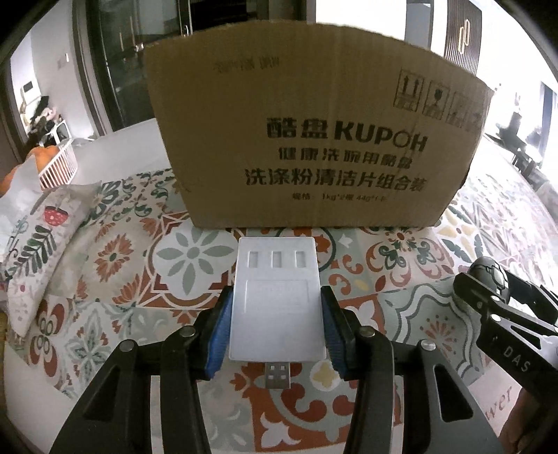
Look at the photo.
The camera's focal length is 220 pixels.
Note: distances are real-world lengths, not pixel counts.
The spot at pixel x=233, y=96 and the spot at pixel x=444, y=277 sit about 0.21 m from each other.
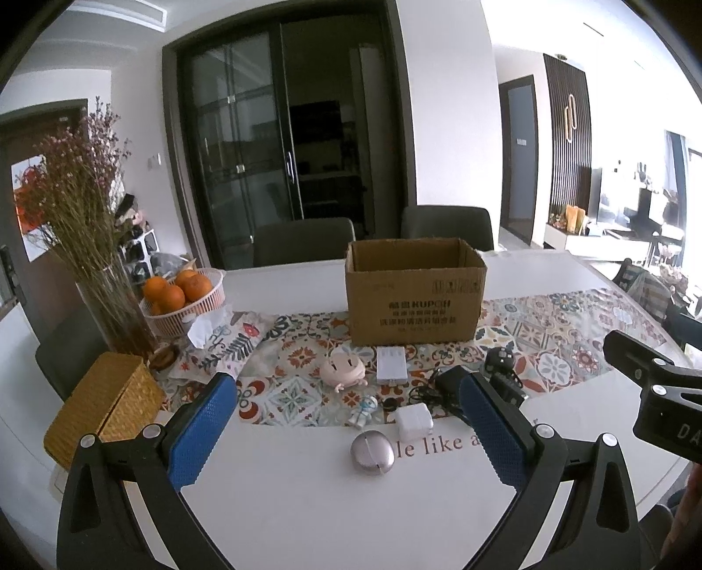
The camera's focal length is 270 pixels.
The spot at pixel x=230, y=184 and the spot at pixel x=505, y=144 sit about 3.56 m from each other.
